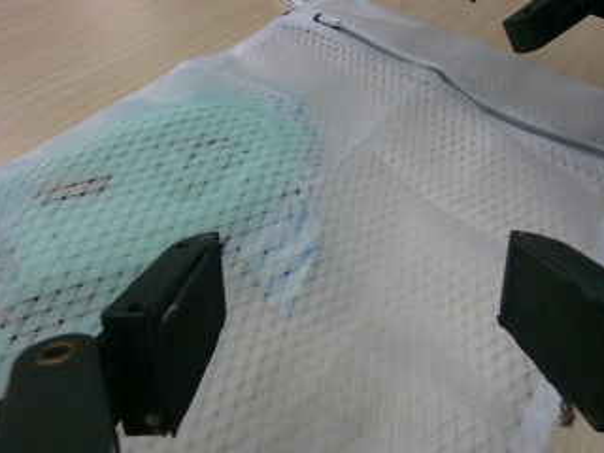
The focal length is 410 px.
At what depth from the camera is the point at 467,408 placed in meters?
0.156

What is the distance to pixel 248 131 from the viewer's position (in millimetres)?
223

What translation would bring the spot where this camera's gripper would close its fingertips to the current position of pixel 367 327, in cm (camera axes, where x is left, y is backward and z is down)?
(-1.0, -6.6, 3.8)

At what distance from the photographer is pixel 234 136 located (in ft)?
0.723

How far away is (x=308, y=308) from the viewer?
18.1 cm

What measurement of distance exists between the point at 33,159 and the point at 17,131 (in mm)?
59

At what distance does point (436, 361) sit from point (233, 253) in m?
0.101

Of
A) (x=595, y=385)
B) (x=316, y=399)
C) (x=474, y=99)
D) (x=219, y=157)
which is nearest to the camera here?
(x=595, y=385)

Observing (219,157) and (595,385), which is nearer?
(595,385)

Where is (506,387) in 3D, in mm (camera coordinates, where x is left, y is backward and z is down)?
(-83, -160, 66)

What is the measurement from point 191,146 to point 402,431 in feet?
0.542

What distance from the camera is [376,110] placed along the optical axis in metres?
0.272

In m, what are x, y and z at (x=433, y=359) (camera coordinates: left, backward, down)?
(-0.056, -0.169, 0.056)

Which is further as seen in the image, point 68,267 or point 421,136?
point 421,136

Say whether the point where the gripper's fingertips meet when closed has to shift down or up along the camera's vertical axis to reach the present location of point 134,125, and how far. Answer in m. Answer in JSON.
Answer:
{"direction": "up", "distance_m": 0.059}

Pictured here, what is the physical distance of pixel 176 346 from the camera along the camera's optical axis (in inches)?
2.94

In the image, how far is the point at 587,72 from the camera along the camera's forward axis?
1.049ft

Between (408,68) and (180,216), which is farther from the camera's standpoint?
(408,68)

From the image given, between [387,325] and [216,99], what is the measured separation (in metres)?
0.159

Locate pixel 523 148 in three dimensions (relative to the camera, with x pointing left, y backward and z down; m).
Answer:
(-0.141, -0.250, -0.050)

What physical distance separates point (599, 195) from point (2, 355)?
0.302m

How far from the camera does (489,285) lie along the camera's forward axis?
0.626 ft

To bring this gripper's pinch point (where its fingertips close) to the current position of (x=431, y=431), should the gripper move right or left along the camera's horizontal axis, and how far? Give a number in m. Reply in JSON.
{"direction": "right", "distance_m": 0.031}

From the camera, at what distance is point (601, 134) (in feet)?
0.865

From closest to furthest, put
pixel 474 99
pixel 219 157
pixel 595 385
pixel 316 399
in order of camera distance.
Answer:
pixel 595 385, pixel 316 399, pixel 219 157, pixel 474 99

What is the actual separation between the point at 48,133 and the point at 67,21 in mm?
131

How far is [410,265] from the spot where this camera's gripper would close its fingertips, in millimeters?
94
